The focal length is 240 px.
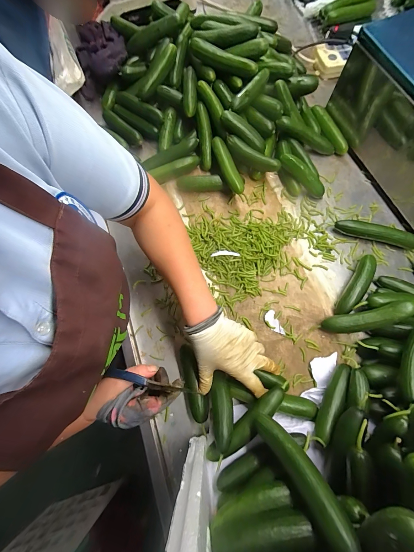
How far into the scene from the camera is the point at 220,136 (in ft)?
1.70

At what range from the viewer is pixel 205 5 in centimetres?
70.7

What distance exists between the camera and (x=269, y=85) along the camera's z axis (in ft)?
1.68

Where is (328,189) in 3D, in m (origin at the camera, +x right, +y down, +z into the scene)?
(0.263, -0.186, 0.517)

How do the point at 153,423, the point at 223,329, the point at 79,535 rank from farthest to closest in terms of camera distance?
the point at 79,535 → the point at 153,423 → the point at 223,329

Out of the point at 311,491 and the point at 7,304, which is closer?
the point at 7,304

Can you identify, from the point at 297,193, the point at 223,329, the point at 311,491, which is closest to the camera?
the point at 311,491

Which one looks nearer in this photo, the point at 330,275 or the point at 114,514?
the point at 330,275

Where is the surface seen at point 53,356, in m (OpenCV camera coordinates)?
(-0.115, 0.061, 0.179)

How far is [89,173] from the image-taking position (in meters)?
0.24

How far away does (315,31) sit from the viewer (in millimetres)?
649

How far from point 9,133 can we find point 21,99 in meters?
0.03

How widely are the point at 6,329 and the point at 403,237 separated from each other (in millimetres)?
602

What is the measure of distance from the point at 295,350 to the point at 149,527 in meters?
1.07

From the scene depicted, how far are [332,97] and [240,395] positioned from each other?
2.192ft

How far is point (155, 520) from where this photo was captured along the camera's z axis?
95.7 centimetres

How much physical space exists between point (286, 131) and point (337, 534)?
63.5cm

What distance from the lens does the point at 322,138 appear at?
0.52 metres

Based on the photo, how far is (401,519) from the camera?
0.639ft

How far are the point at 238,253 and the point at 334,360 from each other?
0.831 ft

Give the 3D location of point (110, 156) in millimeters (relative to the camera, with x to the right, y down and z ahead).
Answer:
(-104, -129, 258)

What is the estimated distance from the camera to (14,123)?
6.72 inches

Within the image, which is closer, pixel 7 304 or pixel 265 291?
pixel 7 304
